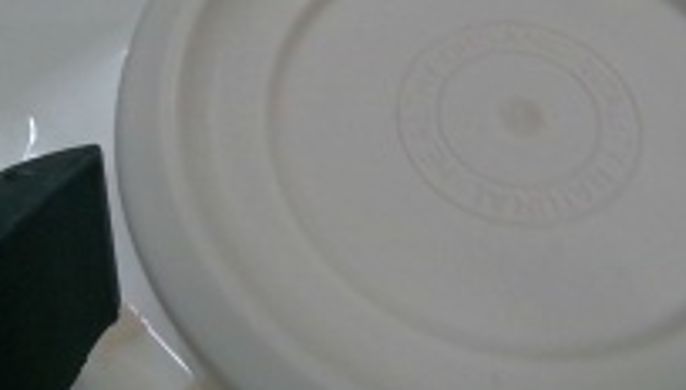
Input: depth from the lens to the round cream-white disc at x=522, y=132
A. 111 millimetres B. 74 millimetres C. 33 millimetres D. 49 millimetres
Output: B
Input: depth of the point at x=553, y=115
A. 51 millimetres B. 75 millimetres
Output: B
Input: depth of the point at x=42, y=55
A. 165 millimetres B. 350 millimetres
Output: A
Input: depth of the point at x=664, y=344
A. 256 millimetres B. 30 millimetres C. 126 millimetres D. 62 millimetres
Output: D
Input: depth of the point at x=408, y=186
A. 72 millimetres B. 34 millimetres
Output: A
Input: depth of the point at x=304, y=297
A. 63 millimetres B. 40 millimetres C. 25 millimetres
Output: A
